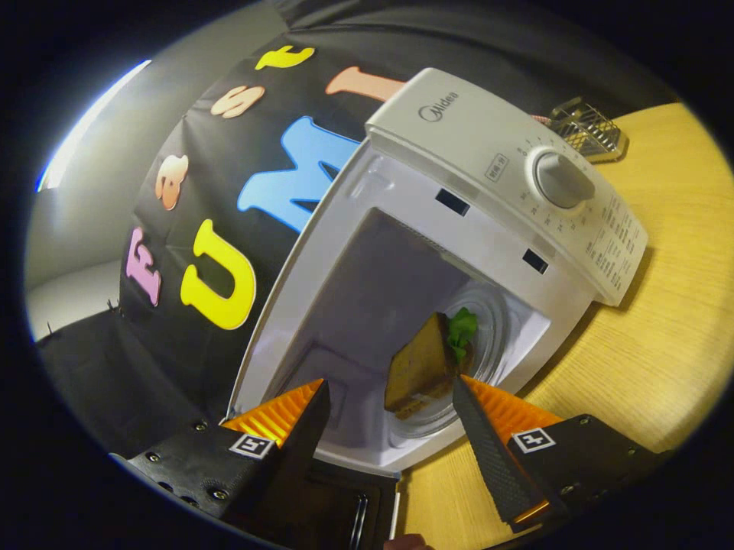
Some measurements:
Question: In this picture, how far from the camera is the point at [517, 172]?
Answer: It's about 0.115 m away.

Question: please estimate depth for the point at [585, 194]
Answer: Roughly 0.097 m from the viewpoint.

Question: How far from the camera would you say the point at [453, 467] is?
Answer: The camera is 0.178 m from the point at [453, 467].

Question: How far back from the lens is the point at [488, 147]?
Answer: The depth is 0.113 m.

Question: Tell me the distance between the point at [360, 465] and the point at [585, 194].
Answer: Around 0.352 m.

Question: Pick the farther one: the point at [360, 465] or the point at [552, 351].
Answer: The point at [360, 465] is more distant.

